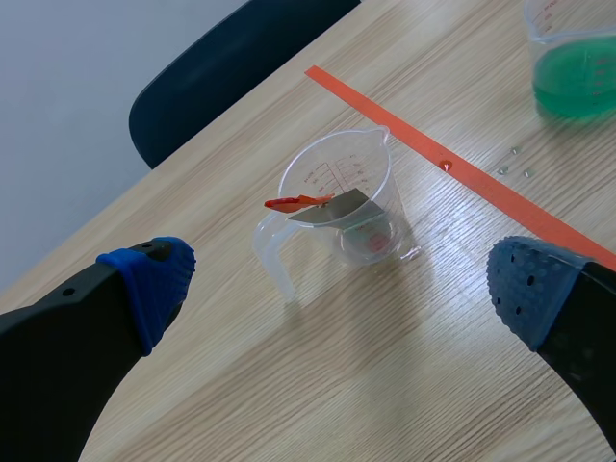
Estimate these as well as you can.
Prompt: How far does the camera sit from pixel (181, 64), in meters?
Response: The depth is 0.611 meters.

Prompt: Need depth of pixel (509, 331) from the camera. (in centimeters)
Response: About 25.4 centimeters from the camera.

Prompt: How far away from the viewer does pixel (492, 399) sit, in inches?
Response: Roughly 9.4 inches from the viewpoint.

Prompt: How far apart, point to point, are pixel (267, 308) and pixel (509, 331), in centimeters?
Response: I'd say 20.3 centimeters.

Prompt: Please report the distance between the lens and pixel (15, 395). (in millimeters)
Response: Depth: 62 millimeters.

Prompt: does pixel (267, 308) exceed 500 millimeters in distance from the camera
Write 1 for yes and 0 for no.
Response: 0

